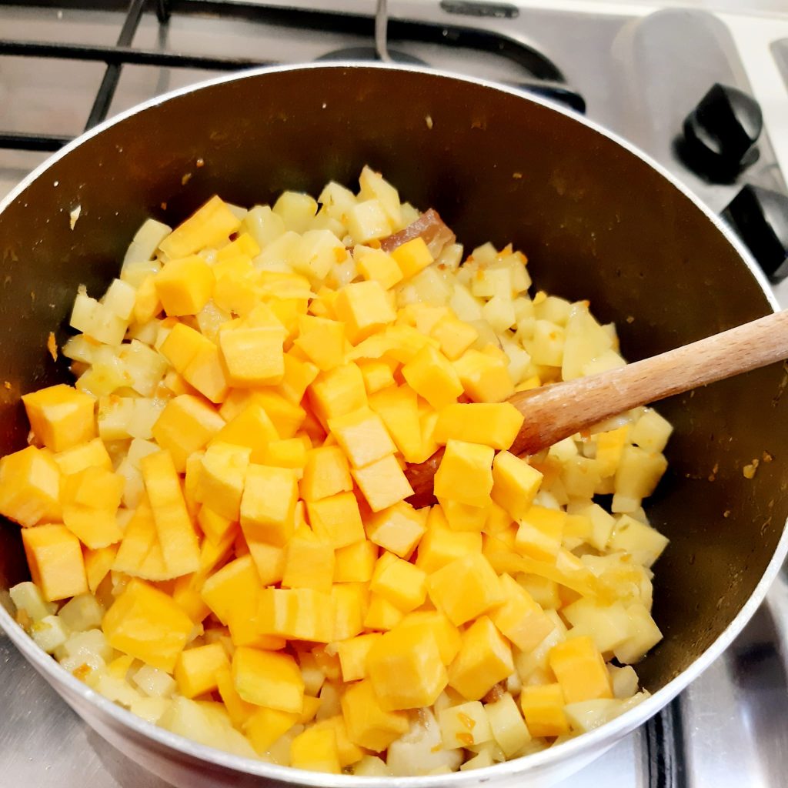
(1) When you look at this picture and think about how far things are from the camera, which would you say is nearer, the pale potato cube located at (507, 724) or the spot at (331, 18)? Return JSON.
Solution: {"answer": "pale potato cube located at (507, 724)"}
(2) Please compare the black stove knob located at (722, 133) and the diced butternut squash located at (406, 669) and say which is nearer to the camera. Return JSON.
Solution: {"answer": "diced butternut squash"}
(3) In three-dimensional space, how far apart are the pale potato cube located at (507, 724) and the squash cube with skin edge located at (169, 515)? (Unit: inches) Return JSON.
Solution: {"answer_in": 4.3}
